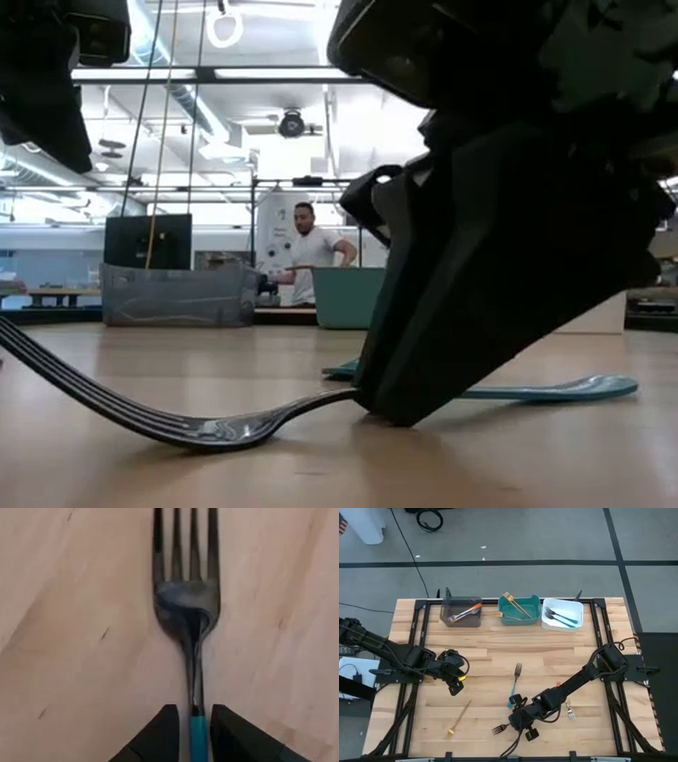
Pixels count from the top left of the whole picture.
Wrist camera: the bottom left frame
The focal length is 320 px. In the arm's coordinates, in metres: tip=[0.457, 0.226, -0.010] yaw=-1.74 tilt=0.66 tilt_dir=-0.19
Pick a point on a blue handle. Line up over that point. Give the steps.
Blue handle: at (197, 742)
Going straight down, the gripper lands at: (198, 716)
Gap right in the image ≈ -0.001 m
Gap up in the image ≈ -0.009 m
Image right, in the arm's axes = (cos(yaw), sin(yaw)) = (cos(-1.74), sin(-1.74)) = (-0.168, -0.986)
Image up, in the arm's axes = (-sin(yaw), cos(yaw)) = (0.986, -0.168)
Move = gap right * image right + gap up * image up = -0.001 * (-0.168, -0.986) + (-0.009) * (0.986, -0.168) = (-0.009, 0.002) m
Goal = tip + move = (0.457, 0.226) + (-0.009, 0.002) = (0.448, 0.228) m
Length of the move = sqrt((-0.009)^2 + 0.002^2) = 0.009 m
Lined up before moving (within 0.02 m)? 0.009 < 0.02, so yes
